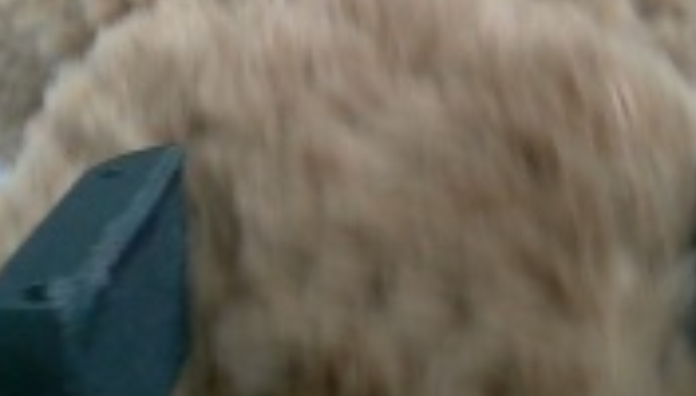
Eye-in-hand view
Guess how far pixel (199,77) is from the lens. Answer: Approximately 4.0 in.
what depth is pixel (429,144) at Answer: Approximately 3.8 in.
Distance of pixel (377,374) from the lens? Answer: Approximately 3.5 in.
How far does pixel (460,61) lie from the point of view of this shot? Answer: Approximately 3.9 in.
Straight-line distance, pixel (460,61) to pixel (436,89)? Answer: Approximately 0.2 in.
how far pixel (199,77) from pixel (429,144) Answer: Approximately 1.1 in.
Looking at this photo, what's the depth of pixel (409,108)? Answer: Approximately 3.8 in.
